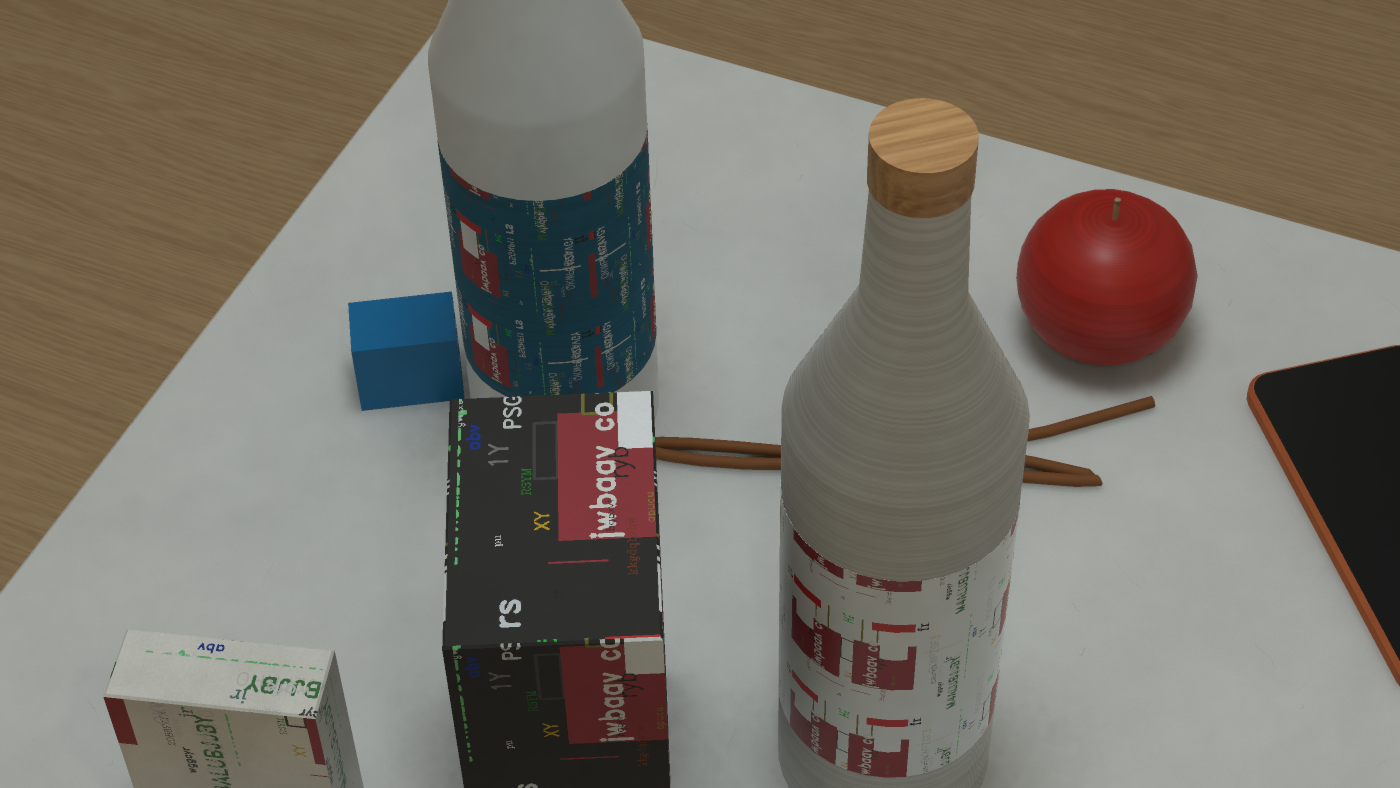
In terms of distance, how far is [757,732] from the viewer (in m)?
0.929

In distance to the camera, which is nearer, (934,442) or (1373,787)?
(934,442)

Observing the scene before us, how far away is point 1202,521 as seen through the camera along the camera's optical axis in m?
0.990

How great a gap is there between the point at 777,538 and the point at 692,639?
0.190 feet

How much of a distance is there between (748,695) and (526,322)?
160 mm

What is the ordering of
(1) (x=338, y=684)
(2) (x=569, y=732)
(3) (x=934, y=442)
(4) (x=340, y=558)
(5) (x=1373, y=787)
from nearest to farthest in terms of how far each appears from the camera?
1. (3) (x=934, y=442)
2. (2) (x=569, y=732)
3. (1) (x=338, y=684)
4. (5) (x=1373, y=787)
5. (4) (x=340, y=558)

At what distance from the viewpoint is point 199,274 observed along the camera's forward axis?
1.971 m

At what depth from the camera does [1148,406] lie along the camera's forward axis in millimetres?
1025

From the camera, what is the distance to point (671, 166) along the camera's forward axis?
1.126m

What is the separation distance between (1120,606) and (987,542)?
193mm

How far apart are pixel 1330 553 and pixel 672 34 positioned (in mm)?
1256

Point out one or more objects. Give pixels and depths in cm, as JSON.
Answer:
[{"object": "box", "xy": [555, 592], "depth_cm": 77.5}]

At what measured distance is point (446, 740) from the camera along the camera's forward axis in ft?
3.047

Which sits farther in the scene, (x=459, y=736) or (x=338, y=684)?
(x=338, y=684)

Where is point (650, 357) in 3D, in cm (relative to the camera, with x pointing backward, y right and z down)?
(-99.9, -1.9, -1.4)

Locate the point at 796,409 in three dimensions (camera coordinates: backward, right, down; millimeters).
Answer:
(-774, 29, 5)

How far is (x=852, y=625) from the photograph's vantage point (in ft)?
2.653

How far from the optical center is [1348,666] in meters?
0.944
